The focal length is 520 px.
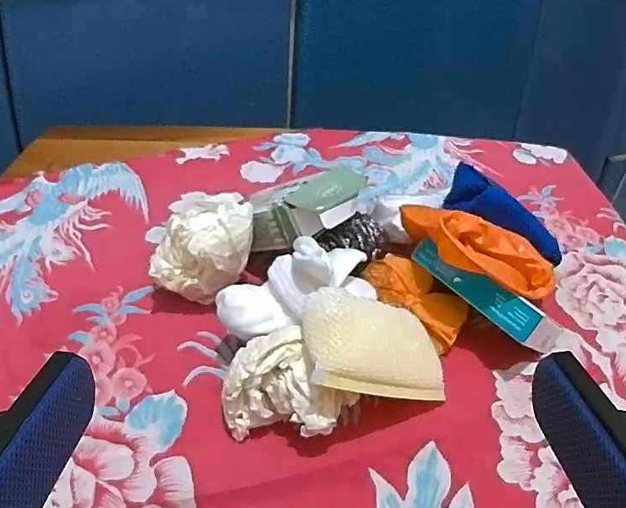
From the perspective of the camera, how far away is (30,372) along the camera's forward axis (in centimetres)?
25.9

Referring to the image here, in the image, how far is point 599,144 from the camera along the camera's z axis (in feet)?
3.586

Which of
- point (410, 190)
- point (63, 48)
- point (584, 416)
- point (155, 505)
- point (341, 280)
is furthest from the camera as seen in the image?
point (63, 48)

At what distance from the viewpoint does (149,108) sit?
63.9 cm

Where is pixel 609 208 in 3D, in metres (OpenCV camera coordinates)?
(0.270, -0.037, 0.420)

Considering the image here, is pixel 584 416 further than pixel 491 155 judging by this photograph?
No

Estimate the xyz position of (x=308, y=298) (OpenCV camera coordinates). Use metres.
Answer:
(-0.002, 0.020, 0.232)

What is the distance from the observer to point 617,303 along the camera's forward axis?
1.044 feet

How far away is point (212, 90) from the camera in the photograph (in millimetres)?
661

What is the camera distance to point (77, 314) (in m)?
0.298

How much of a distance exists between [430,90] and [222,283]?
2.054 ft

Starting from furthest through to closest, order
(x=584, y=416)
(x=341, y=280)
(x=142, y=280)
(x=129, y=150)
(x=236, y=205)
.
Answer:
(x=129, y=150), (x=142, y=280), (x=236, y=205), (x=341, y=280), (x=584, y=416)

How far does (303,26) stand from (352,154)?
11.10 inches

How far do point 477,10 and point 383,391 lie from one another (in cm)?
72.6

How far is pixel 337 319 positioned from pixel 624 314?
220 mm

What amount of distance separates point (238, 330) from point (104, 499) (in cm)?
10.5

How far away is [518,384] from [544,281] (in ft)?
0.196

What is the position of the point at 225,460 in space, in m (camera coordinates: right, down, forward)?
(-0.040, 0.097, 0.228)

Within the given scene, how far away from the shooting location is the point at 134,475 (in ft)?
0.709

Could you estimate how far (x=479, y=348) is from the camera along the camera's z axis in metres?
0.288

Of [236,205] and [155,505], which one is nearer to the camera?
[155,505]

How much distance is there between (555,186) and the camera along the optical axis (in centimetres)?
44.8

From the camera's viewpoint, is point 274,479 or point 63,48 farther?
point 63,48
